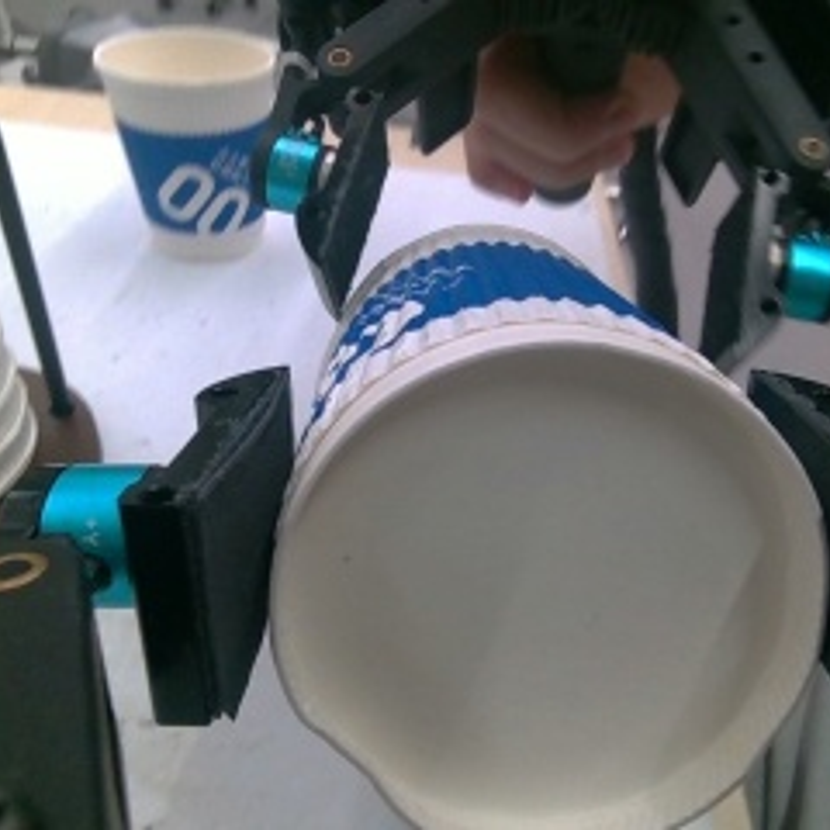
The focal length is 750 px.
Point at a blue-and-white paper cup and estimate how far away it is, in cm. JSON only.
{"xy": [548, 579], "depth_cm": 7.7}
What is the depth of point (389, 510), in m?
0.075
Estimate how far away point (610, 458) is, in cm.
7.3
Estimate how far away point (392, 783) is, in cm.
8.2
